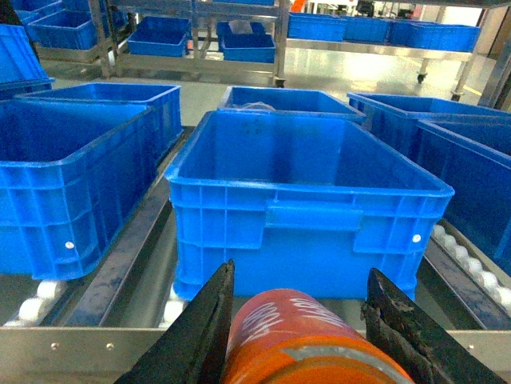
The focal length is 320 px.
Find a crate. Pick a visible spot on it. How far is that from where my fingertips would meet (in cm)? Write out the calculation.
Where the fingertips would meet: at (289, 272), depth ≈ 10.1 cm
Crate: at (307, 171), depth ≈ 76.5 cm
Ahead = object depth - fingertip depth = 76.5 - 10.1 = 66.4 cm
Right of the fingertips ≈ 10.2 cm
Down from the fingertips ≈ -8.9 cm
Straight-line distance = sqrt(ahead^2 + right^2 + down^2) = sqrt(66.4^2 + 10.2^2 + (-8.9)^2) = 67.8 cm
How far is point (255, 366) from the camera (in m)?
0.069
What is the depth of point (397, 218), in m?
0.369
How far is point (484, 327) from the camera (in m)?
0.380
